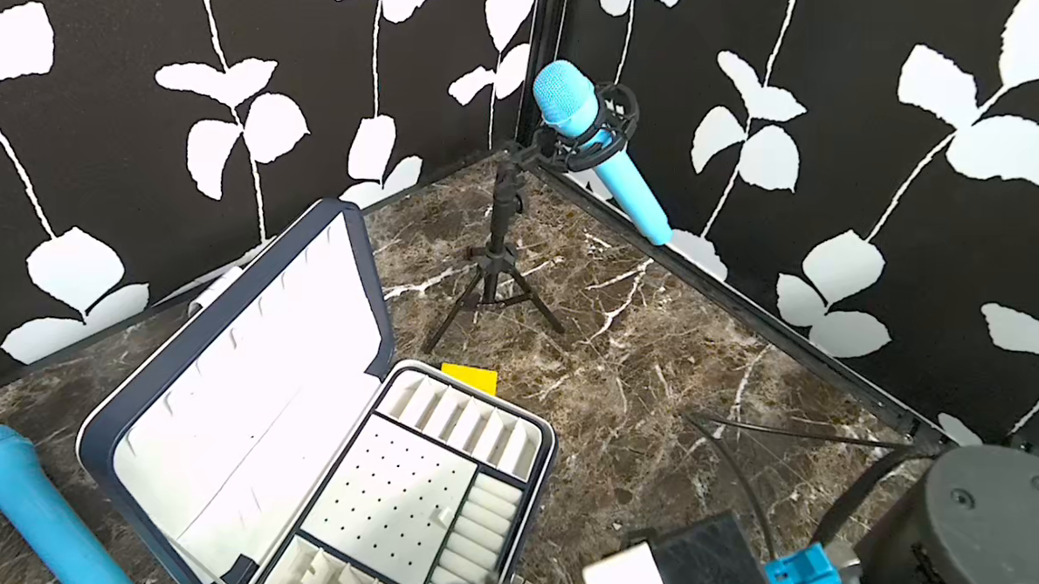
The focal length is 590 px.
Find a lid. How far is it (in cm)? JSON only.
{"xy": [209, 444], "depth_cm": 36.1}
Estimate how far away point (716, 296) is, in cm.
75.7
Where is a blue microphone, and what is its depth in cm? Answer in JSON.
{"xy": [564, 95], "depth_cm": 48.4}
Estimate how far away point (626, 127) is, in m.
0.513
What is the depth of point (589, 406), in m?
0.616
